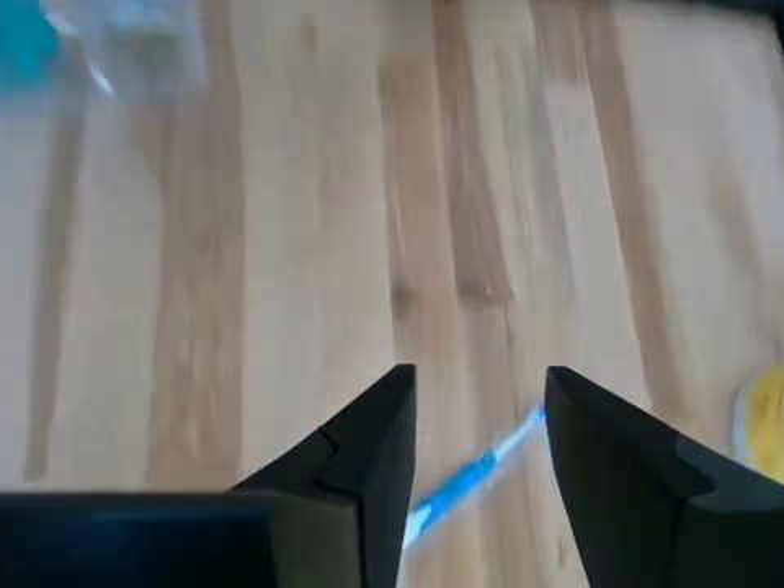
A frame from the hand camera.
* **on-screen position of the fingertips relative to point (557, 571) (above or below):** Above.
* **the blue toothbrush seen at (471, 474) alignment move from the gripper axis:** Right by 1.3 cm, down by 15.2 cm.
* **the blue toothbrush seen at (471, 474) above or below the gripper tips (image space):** Below.
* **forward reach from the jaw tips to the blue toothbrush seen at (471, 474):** 15.9 cm.
